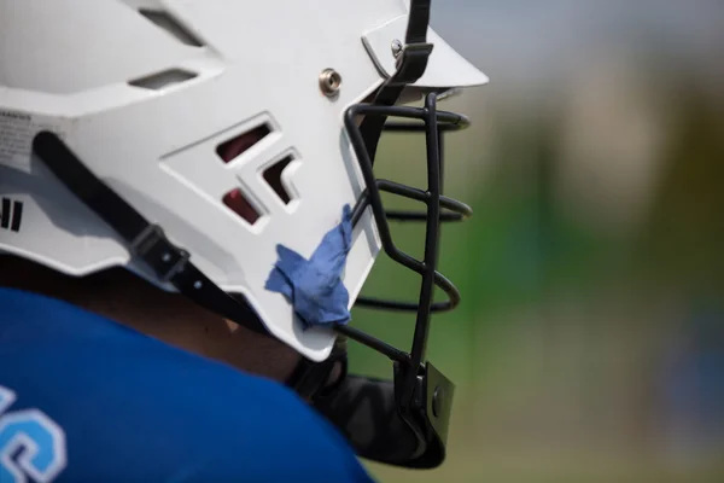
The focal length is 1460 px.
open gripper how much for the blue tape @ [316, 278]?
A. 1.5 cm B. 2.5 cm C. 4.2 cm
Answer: C
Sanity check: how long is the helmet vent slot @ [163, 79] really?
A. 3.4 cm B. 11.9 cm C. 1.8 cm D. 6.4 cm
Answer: A
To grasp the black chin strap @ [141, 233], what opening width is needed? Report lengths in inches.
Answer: 0.6 in.
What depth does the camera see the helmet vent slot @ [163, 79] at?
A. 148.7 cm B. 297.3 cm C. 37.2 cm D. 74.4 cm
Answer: D
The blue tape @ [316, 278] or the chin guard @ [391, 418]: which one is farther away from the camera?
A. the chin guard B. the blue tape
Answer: A
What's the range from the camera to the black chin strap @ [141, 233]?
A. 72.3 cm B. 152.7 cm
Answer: A
